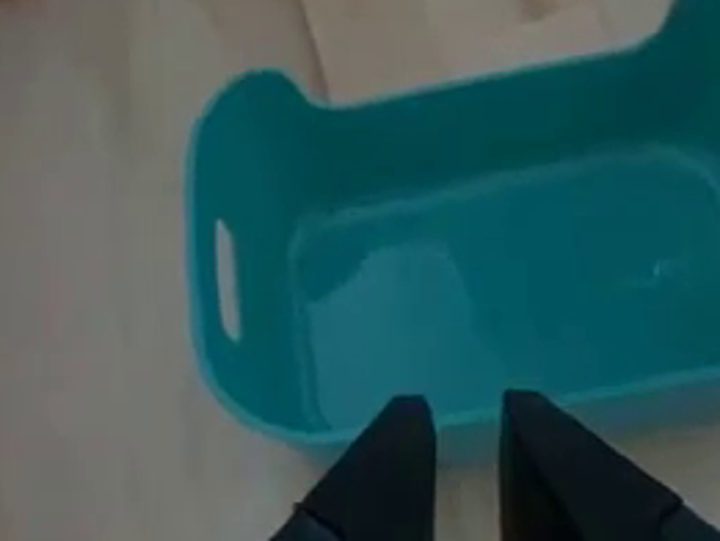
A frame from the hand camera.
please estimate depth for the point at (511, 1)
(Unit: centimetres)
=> 30.6 centimetres
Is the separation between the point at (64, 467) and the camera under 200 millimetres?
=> nope
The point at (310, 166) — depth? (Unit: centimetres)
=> 25.6 centimetres
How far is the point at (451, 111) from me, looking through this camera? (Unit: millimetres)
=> 249 millimetres
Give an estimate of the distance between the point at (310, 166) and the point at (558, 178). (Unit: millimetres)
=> 73 millimetres
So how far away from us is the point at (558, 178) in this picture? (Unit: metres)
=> 0.264 metres
